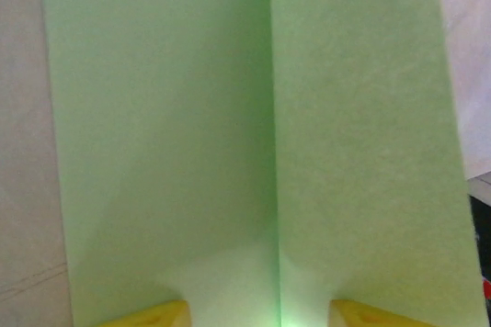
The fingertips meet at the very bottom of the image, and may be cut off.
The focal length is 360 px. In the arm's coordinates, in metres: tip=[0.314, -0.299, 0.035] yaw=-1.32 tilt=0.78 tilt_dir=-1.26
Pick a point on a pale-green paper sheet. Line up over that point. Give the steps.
Pale-green paper sheet: at (160, 46)
Spot straight below the gripper: (222, 292)
Error right in the image ≈ -0.012 m
Error up in the image ≈ 0.066 m
Image right, in the arm's axes = (cos(yaw), sin(yaw)) = (cos(-1.32), sin(-1.32)) = (0.248, -0.969)
Image up, in the arm's axes = (-sin(yaw), cos(yaw)) = (0.969, 0.248)
Move = error right · image right + error up · image up = -0.012 · (0.248, -0.969) + 0.066 · (0.969, 0.248) = (0.061, 0.028) m
Goal = tip + move = (0.314, -0.299) + (0.061, 0.028) = (0.375, -0.271) m
Length of the move = √(0.061² + 0.028²) = 0.067 m
Lined up to begin with (within 0.02 m)? 0.067 ≥ 0.02, so no
